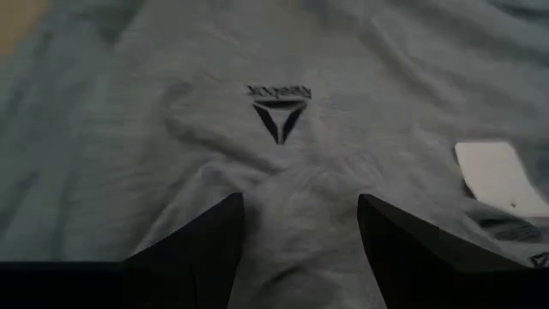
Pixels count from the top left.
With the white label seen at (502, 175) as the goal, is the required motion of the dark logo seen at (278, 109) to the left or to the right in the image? right
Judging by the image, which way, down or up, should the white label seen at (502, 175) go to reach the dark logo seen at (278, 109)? up
